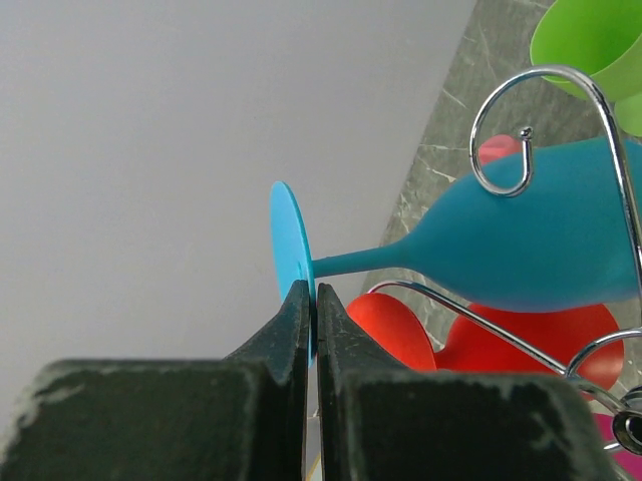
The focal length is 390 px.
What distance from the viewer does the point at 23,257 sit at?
1.472 feet

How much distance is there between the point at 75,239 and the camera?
18.37 inches

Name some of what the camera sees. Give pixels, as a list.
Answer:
- blue wine glass (542, 252)

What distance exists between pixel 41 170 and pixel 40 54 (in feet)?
0.387

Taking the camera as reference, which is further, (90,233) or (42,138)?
(90,233)

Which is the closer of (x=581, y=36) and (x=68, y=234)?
(x=581, y=36)

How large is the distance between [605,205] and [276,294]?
527 mm

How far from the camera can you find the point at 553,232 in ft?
0.510

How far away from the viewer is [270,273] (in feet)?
2.024

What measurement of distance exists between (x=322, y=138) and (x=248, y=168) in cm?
11.7

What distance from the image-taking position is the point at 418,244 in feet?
0.553

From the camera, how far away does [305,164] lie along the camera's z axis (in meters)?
0.570

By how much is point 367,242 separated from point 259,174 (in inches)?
9.39

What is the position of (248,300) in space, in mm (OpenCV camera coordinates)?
(-113, 89, 617)

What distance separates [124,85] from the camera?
1.400 ft

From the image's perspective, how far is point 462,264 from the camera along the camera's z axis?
16.3 cm

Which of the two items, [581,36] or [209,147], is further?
[209,147]

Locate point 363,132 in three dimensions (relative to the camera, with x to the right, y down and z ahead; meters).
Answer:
(0.066, -0.167, 0.594)
